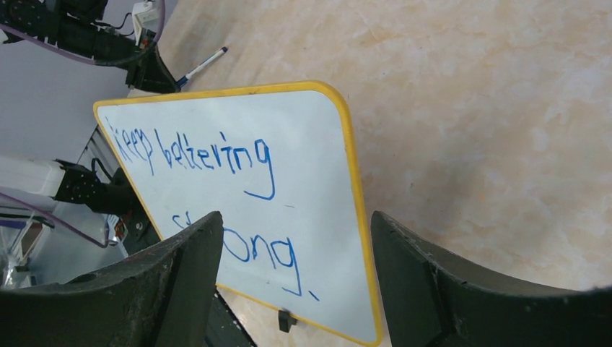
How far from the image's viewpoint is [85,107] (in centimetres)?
80.3

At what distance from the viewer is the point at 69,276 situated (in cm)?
73.8

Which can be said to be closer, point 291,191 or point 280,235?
point 291,191

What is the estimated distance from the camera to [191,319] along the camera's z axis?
0.102 meters

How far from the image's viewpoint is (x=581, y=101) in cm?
30.2

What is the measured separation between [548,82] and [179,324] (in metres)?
0.394

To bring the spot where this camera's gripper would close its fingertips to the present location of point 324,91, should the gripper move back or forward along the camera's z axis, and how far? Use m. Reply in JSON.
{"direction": "forward", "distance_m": 0.053}

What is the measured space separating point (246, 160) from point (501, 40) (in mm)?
319

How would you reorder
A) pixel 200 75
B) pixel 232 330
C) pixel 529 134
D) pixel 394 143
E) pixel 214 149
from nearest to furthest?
pixel 214 149, pixel 529 134, pixel 394 143, pixel 232 330, pixel 200 75

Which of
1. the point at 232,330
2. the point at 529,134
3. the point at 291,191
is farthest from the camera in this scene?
the point at 232,330

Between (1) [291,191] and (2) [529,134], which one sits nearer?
(1) [291,191]

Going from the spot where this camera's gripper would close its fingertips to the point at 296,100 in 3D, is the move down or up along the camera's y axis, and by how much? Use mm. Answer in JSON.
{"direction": "up", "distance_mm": 73}

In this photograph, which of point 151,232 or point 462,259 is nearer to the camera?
point 462,259

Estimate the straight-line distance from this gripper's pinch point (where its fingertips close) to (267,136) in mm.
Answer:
117

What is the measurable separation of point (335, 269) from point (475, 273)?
0.220 m

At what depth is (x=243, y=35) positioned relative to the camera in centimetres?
59.5

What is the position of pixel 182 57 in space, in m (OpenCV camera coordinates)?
(-0.277, -0.265, 0.692)

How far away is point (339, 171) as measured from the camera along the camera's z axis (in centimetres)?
22.8

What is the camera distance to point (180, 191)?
372 millimetres

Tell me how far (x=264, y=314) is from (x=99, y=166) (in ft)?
2.040

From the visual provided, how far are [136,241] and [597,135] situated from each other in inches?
28.38

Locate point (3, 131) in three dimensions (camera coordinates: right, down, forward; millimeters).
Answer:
(-694, -103, 709)

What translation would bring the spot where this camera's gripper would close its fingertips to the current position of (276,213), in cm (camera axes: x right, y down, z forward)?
(-2.4, 1.5, 14.5)

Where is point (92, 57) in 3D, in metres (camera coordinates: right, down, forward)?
(-0.358, -0.198, 0.515)

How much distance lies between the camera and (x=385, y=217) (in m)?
0.133

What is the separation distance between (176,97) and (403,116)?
266 mm

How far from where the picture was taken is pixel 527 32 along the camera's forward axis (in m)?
0.340
